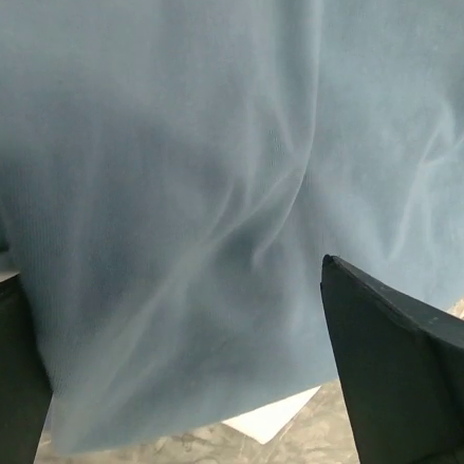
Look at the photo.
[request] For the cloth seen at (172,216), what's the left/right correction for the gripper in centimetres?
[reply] left 0.9 centimetres
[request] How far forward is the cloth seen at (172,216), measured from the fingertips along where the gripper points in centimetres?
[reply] 0.7 centimetres
